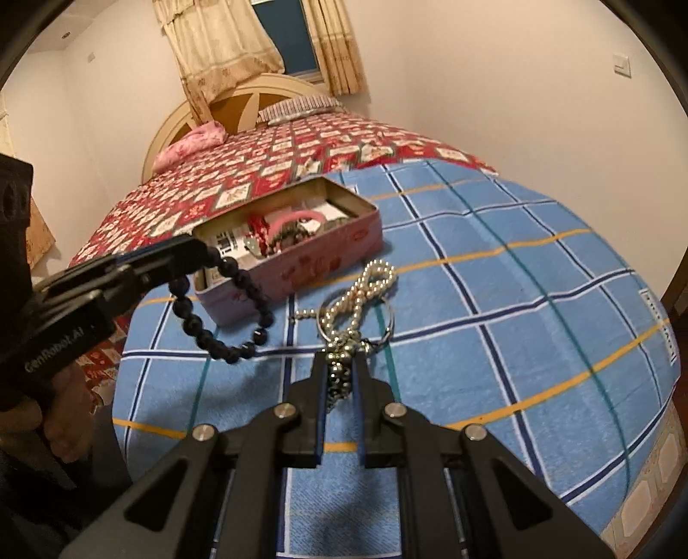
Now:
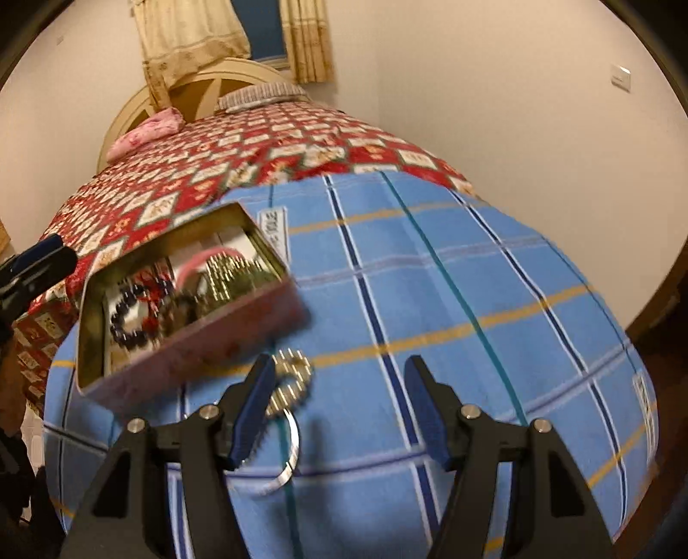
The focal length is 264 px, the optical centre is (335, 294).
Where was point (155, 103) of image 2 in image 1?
[197, 117]
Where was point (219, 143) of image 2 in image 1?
[273, 148]
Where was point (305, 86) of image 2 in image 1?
[340, 98]
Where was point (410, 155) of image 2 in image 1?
[445, 151]
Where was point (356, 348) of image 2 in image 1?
[425, 261]
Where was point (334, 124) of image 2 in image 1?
[377, 130]
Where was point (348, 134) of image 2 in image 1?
[391, 137]
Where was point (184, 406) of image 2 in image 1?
[293, 308]
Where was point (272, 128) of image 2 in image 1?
[320, 135]
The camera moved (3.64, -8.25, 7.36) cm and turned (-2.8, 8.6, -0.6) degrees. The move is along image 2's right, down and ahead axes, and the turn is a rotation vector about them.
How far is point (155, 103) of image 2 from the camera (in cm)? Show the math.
In image 1: (197, 117)
Lens distortion: too large to triangulate
Depth ~ 125.3 cm
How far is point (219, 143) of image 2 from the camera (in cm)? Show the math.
In image 1: (273, 148)
Lens distortion: too large to triangulate
Depth ~ 72.2 cm
